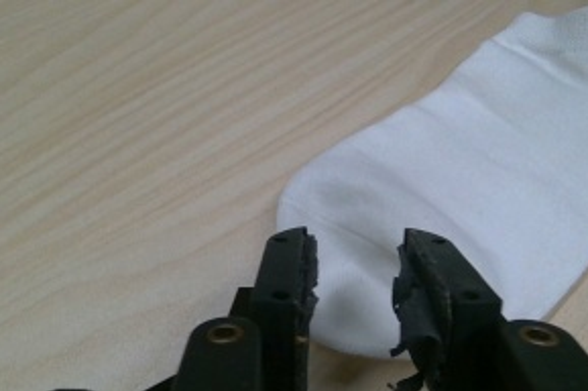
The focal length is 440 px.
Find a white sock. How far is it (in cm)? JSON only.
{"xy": [513, 165], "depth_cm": 15.6}
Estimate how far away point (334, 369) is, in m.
0.12
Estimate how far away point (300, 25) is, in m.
0.19
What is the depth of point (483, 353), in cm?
7.5
